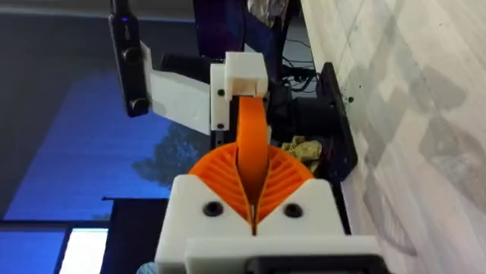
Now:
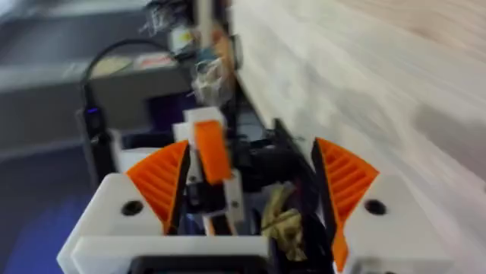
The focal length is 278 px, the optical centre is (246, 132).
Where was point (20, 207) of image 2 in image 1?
[67, 74]
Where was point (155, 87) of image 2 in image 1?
out of view
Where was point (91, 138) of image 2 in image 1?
[122, 51]
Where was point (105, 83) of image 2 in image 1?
out of view
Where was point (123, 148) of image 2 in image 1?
[154, 68]
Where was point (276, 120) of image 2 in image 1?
[326, 65]
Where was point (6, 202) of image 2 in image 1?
[55, 66]
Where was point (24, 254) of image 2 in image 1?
[70, 116]
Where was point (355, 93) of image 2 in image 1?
[441, 78]
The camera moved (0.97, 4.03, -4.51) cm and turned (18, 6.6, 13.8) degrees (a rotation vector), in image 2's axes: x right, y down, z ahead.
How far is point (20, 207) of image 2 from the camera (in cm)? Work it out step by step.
In image 1: (67, 74)
Lens distortion: small
With the camera's turn undone = (67, 74) rotated by (-18, -6.6, -13.8) degrees = (17, 213)
Parallax in y = 213 - 207 = 6 px, too small to triangulate
Depth ~ 258.5 cm
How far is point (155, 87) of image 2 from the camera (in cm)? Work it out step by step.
In image 1: out of view, so can't triangulate
Depth ~ 316.8 cm
